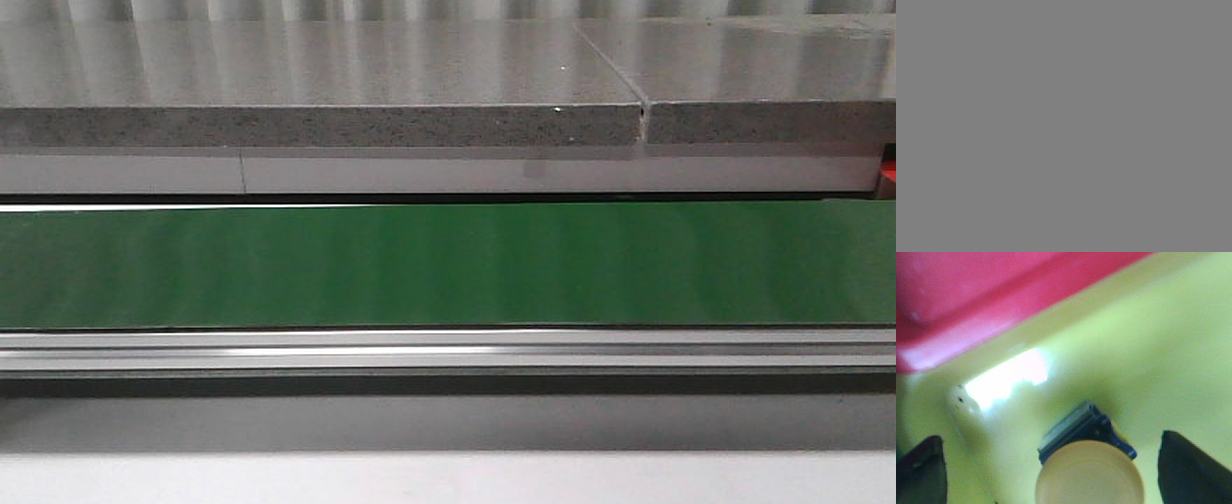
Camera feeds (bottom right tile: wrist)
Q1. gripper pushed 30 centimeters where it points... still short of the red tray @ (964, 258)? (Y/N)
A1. N.

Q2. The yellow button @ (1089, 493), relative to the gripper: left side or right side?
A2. Right.

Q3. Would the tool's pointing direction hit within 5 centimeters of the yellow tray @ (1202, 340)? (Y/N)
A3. N.

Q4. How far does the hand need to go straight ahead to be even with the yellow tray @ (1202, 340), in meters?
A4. About 0.092 meters.

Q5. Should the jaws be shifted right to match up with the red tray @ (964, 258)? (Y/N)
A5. N.

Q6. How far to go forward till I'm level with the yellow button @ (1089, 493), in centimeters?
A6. About 0.7 centimeters.

